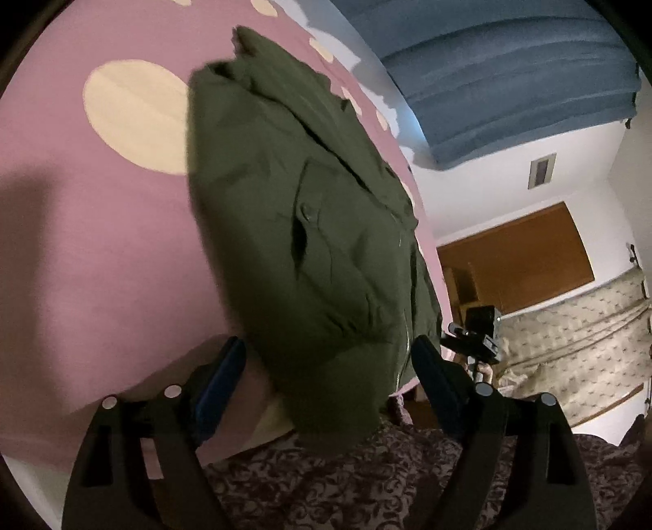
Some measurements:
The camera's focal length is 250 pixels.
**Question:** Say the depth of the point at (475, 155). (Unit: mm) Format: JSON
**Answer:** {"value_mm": 1151}

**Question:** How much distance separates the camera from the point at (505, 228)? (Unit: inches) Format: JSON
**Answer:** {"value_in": 78.6}

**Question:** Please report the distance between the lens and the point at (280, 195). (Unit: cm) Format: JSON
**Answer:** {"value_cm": 15.3}

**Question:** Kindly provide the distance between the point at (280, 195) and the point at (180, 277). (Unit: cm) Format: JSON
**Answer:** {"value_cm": 8.3}

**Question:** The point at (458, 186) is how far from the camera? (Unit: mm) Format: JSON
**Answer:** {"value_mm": 1599}

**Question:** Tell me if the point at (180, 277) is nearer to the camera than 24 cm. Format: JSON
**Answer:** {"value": true}

